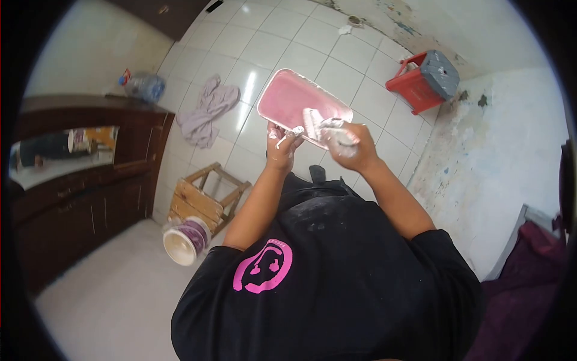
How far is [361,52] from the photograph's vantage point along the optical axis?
1049 mm

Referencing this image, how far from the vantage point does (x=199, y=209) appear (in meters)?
0.835

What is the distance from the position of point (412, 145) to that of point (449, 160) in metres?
0.365

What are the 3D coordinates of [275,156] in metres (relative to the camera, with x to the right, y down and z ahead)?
(-0.032, -0.059, 0.360)

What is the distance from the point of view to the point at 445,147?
0.959m

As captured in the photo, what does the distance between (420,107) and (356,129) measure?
3.883 feet

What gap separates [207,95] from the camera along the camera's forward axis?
1.178 m

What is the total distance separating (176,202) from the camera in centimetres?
84.3

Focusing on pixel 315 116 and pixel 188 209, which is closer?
pixel 315 116

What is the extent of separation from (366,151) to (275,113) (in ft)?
0.718

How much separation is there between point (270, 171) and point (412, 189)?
1281 mm

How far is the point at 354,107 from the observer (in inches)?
46.74

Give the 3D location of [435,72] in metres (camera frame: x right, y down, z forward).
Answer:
(0.818, -0.647, 0.658)

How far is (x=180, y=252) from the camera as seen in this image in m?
0.730

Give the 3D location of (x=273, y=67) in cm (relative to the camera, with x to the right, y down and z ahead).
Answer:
(-13.1, -85.7, 113.5)

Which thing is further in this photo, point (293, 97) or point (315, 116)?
point (293, 97)

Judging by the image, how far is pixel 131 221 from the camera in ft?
3.685

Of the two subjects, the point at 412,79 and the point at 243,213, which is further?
the point at 412,79

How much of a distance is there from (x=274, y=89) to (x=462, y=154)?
1213mm

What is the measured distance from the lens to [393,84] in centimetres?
102.8

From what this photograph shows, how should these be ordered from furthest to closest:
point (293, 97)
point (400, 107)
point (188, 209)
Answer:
point (400, 107), point (188, 209), point (293, 97)

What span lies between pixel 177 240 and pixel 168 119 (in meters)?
1.001

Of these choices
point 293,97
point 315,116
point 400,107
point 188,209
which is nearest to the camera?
point 315,116
